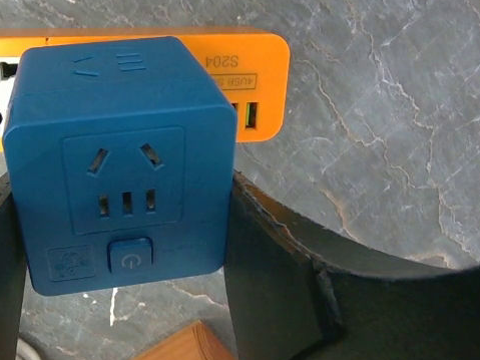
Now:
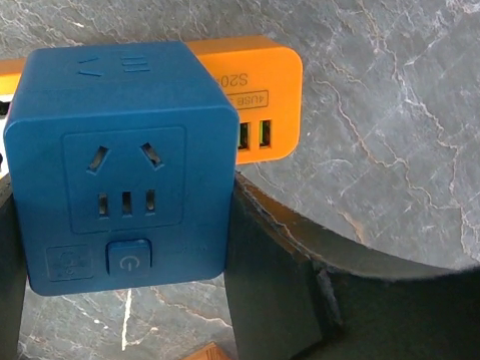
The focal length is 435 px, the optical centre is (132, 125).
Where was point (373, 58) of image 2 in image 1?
[350, 39]
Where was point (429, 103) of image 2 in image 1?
[405, 84]
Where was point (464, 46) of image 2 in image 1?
[437, 29]
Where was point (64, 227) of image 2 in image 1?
moved
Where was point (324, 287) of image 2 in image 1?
on the gripper
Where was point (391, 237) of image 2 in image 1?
[371, 216]
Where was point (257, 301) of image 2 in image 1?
on the gripper
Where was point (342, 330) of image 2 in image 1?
on the gripper
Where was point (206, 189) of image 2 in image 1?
moved
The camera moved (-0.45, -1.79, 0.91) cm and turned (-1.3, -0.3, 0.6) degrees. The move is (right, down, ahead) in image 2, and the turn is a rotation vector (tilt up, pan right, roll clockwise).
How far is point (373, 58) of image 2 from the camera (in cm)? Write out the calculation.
Match in image 1: (350, 39)
Lens distortion: small
With the camera's turn undone = (350, 39) rotated by (1.3, 0.3, -0.6) degrees = (353, 26)
Disparity in y = 26 - 58 = -32 px
Pixels from centre = 26 - 125 = -99 px
Depth = (focal length * move down - pixels from centre * move ahead) / disparity = (435 * (-1.79) - (-99) * 0.91) / (-32) = (-778.65 - (-90.09)) / (-32) = -688.56 / (-32) = 21.5 cm
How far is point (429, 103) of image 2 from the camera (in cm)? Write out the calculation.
Match in image 1: (405, 84)
Lens distortion: small
With the camera's turn undone = (405, 84) rotated by (1.3, 0.3, -0.6) degrees = (408, 71)
Disparity in y = 71 - 103 = -32 px
Pixels from centre = 71 - 125 = -54 px
Depth = (focal length * move down - pixels from centre * move ahead) / disparity = (435 * (-1.79) - (-54) * 0.91) / (-32) = (-778.65 - (-49.14)) / (-32) = -729.51 / (-32) = 22.8 cm
